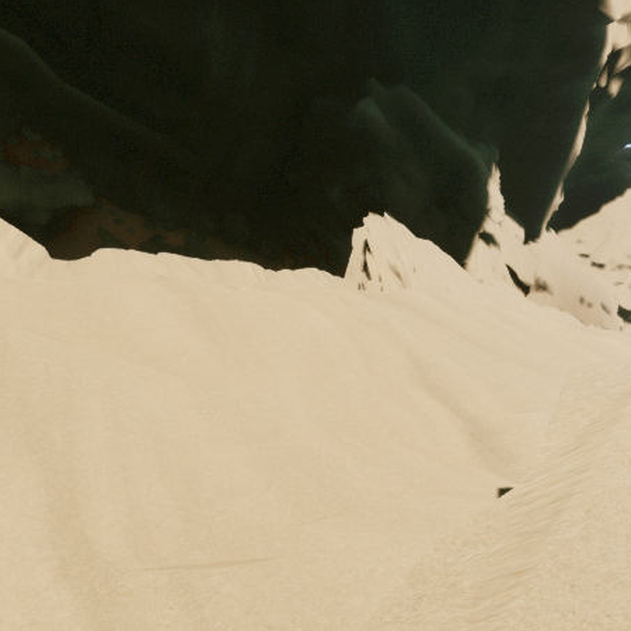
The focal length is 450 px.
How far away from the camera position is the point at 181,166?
24686mm

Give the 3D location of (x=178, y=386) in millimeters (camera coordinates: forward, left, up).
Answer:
(4513, 1299, -709)

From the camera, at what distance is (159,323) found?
18.8ft

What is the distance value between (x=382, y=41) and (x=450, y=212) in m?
11.0

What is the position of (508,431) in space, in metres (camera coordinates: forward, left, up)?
(3.99, -1.84, -1.10)

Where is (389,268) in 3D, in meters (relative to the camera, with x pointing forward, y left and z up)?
(15.87, -2.68, 1.61)

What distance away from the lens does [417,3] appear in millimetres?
25968

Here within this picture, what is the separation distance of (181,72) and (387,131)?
10451 mm

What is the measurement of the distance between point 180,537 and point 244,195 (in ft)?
86.8

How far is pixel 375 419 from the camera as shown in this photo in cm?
435

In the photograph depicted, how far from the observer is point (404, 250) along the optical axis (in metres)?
16.4

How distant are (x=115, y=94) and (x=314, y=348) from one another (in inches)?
724

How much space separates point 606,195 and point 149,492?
5837 centimetres

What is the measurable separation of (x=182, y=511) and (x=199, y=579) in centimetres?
87

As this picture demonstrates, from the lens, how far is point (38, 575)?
288cm

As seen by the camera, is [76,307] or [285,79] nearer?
[76,307]

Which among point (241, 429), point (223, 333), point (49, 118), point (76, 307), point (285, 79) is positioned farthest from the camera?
point (285, 79)

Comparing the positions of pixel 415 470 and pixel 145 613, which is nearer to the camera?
pixel 145 613

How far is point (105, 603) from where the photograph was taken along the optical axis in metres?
2.54

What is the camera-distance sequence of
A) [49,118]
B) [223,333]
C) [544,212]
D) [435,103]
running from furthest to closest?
[544,212] → [435,103] → [49,118] → [223,333]

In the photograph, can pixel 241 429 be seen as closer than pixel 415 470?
No

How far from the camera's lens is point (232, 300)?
597 centimetres

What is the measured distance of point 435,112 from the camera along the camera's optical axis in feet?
96.3
